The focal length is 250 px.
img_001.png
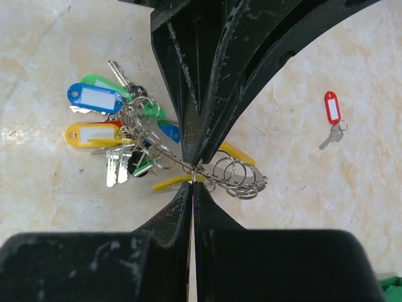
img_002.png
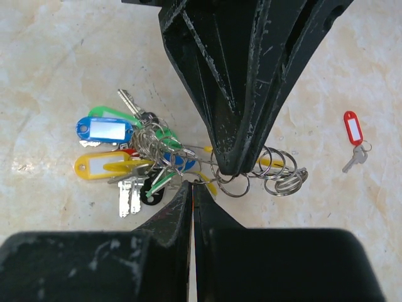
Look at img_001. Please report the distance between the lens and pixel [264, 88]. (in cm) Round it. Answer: about 31 cm
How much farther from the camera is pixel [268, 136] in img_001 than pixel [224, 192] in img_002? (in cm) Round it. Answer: 6 cm
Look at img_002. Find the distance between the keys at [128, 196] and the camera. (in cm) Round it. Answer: about 23 cm
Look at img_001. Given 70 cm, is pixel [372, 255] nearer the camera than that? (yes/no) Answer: yes
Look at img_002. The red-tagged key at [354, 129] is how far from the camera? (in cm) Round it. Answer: about 33 cm
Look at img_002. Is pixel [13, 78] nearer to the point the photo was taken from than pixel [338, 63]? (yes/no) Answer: yes
